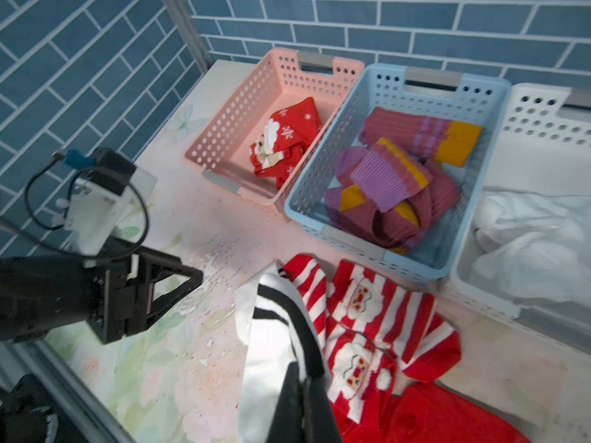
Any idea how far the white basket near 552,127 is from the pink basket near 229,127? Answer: As the crow flies, the white basket near 552,127 to the pink basket near 229,127 is 518 mm.
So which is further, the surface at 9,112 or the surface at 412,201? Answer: Of the surface at 9,112 and the surface at 412,201, the one sitting further away is the surface at 9,112.
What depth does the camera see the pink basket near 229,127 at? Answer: Along the camera's viewing axis, the pink basket near 229,127 is 496 mm out.
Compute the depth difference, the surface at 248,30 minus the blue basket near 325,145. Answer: Along the optical axis, the surface at 248,30 is offset behind the blue basket near 325,145 by 210 mm.
